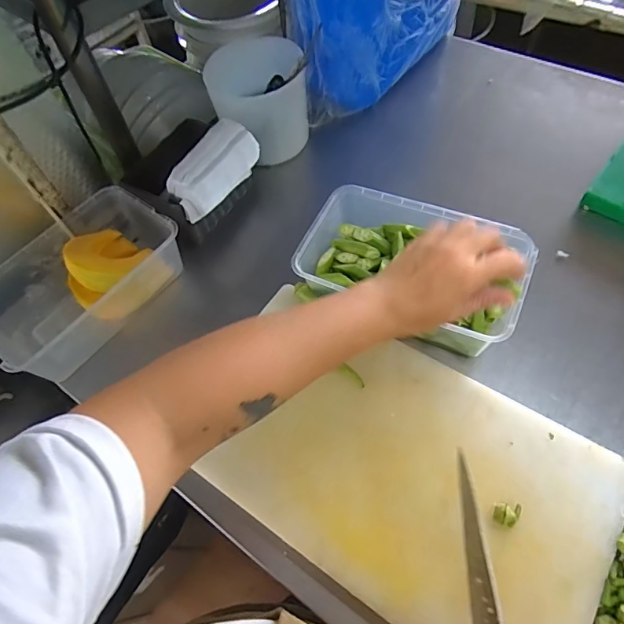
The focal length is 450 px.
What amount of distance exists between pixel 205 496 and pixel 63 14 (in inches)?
23.61

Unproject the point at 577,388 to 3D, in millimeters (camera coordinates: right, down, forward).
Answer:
(298, 86, 508)

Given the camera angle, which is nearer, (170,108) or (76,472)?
(76,472)

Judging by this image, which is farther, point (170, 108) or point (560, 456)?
point (170, 108)

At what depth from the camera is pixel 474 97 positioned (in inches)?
31.90

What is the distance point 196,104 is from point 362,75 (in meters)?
0.353

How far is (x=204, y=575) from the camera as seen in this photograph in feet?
3.467

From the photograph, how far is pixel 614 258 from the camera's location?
0.585 meters

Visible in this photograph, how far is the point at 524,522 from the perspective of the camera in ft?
1.398

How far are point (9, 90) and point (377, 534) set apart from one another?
0.634 metres

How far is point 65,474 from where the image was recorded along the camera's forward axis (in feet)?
0.690

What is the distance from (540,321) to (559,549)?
255 mm

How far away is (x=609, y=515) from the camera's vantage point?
16.68 inches

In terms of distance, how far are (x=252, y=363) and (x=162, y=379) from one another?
6.1cm

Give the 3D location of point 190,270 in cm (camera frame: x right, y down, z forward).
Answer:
(-17.6, -6.0, 65.7)

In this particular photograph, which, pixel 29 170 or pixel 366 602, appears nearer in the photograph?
pixel 366 602

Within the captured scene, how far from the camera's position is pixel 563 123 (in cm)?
75.9

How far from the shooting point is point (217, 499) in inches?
18.01

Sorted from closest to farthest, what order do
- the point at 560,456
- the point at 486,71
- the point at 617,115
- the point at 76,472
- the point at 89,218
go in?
the point at 76,472
the point at 560,456
the point at 89,218
the point at 617,115
the point at 486,71

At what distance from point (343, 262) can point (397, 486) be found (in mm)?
271

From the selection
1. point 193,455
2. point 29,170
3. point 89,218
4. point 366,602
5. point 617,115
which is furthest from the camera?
point 617,115

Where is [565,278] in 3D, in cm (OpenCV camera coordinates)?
(32.5, -4.3, 58.0)

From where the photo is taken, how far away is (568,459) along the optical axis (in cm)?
45.3
